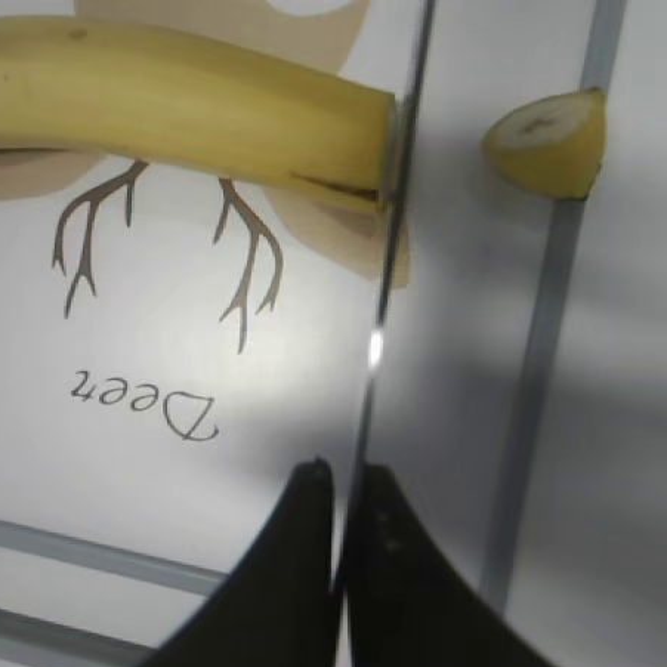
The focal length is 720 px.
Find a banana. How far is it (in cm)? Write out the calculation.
Position in the image: (546, 147)
Endpoints: (482, 144), (604, 144)
Apparent size = 604 − 482 = 122 px
Real size ≈ 3.1 cm
Depth = focal length × real size ÷ apparent size = 720 × 3.1 ÷ 122 = 18.3 cm
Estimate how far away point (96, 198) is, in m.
0.218
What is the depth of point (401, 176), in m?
0.207
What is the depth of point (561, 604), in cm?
21.1
